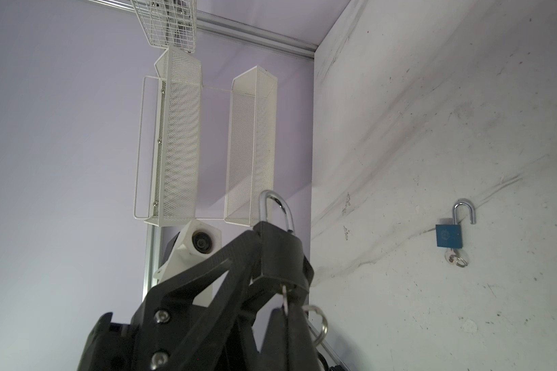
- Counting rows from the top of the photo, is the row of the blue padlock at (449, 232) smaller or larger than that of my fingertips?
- smaller
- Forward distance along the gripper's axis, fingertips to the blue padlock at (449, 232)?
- about 144 millimetres
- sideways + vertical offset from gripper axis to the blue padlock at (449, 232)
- 186 millimetres to the right, then 69 millimetres down
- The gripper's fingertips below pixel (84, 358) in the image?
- no
